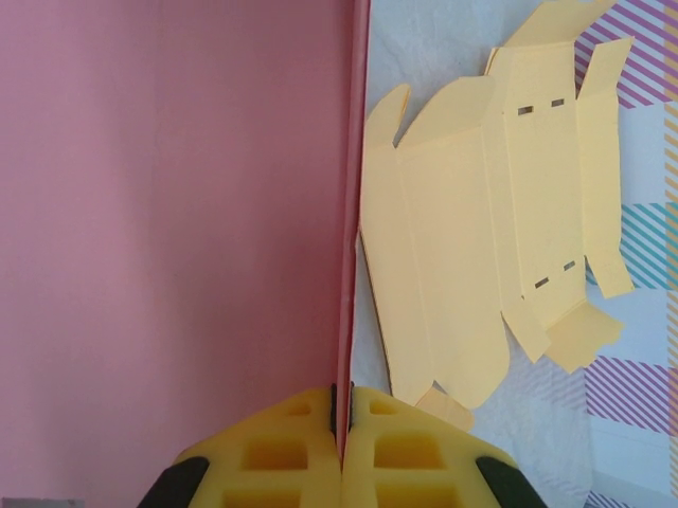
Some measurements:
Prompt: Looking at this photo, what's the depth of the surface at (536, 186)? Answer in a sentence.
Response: The camera is separated from the surface at (536, 186) by 33.9 cm.

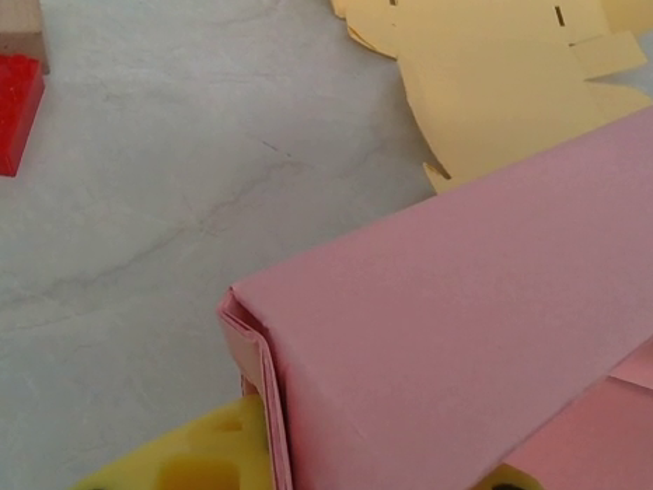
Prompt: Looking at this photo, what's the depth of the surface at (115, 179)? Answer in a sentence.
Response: The camera is separated from the surface at (115, 179) by 27.1 cm.

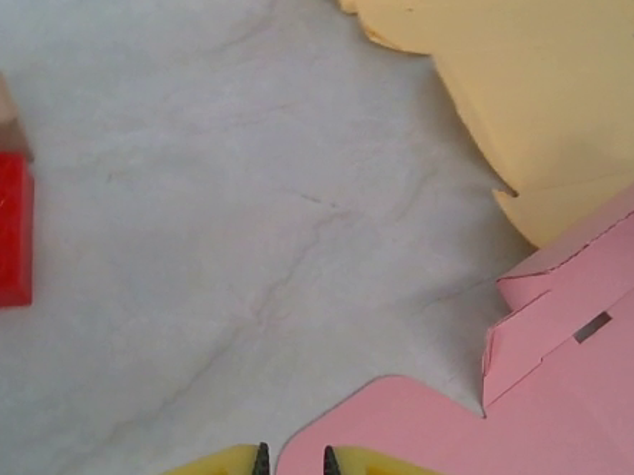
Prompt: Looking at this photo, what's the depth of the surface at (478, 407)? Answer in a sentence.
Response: The camera is separated from the surface at (478, 407) by 23.5 cm.

